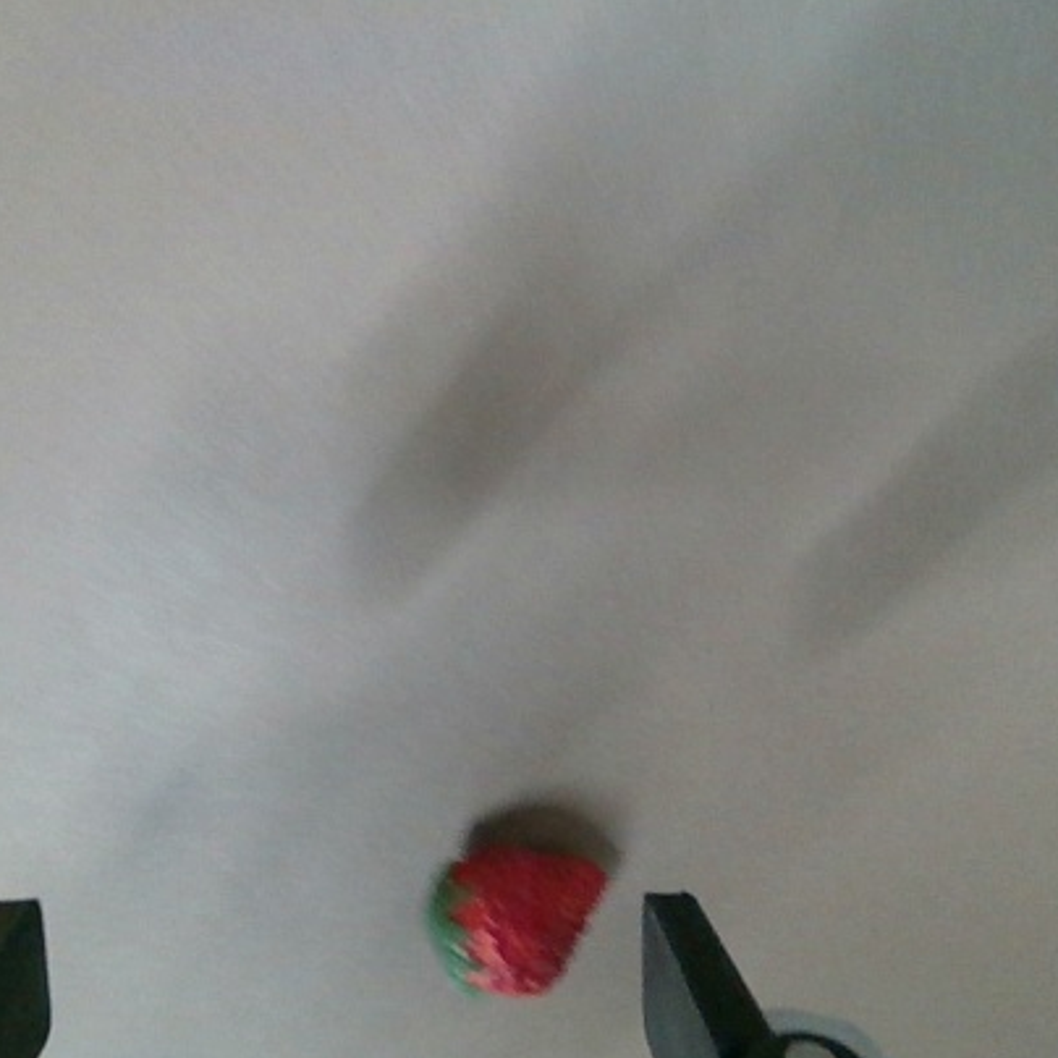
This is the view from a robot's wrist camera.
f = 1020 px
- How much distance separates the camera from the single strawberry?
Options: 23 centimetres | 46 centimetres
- 23 centimetres
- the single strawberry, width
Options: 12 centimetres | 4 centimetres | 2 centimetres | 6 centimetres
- 4 centimetres
